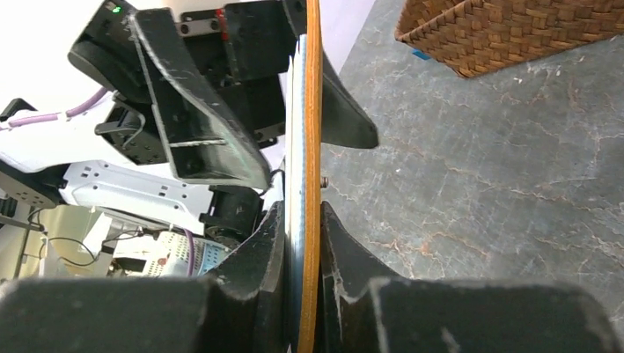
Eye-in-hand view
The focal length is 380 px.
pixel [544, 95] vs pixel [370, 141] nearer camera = pixel [370, 141]
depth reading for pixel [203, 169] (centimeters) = 23.0
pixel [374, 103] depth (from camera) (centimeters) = 52.0
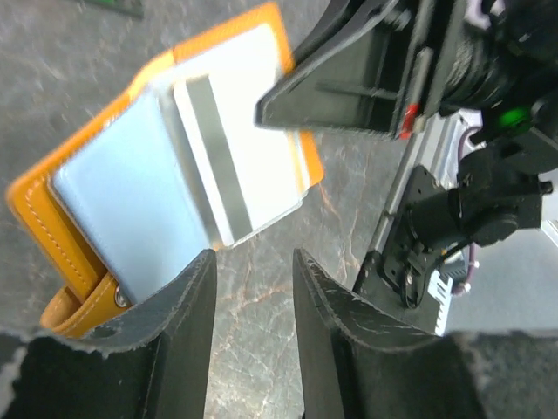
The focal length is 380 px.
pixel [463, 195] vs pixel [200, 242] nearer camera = pixel [200, 242]
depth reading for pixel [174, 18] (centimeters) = 38.2
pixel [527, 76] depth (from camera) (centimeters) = 26.8
